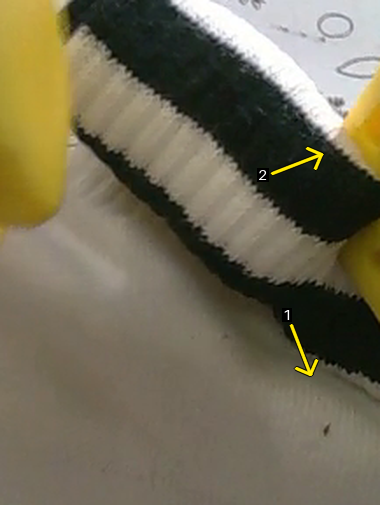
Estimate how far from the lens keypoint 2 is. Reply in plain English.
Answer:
Somewhere near 80 mm.
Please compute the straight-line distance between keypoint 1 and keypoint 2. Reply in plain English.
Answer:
Best guess: 37 mm.
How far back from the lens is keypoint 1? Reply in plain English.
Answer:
Roughly 102 mm.
